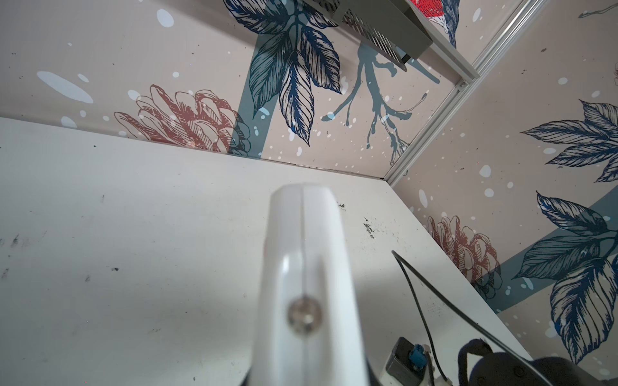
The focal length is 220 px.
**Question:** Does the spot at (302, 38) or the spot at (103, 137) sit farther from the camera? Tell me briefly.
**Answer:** The spot at (302, 38).

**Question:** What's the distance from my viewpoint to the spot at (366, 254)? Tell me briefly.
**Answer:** Looks like 0.493 metres.

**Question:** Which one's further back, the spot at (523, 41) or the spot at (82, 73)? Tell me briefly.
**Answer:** The spot at (523, 41) is the more distant one.

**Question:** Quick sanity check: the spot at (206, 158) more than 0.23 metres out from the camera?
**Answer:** Yes.

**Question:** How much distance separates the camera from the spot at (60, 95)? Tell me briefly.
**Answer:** Its depth is about 0.365 metres.

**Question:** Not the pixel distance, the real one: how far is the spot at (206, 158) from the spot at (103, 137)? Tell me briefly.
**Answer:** It comes to 0.169 metres.

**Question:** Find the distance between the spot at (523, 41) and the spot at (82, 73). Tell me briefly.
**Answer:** That's roughly 1.023 metres.

